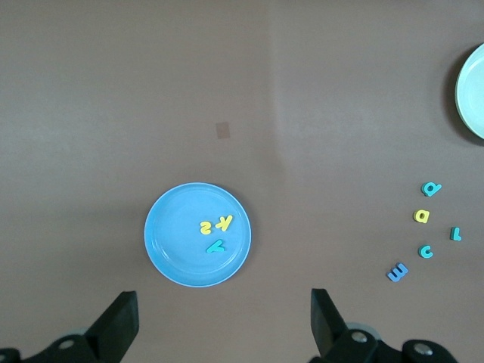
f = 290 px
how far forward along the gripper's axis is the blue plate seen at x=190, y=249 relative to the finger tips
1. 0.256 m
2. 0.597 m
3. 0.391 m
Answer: 3.
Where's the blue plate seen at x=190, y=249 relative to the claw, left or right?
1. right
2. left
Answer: 2.
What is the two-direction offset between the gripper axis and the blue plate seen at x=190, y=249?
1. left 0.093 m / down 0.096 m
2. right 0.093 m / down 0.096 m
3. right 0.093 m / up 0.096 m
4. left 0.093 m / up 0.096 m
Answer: 1.
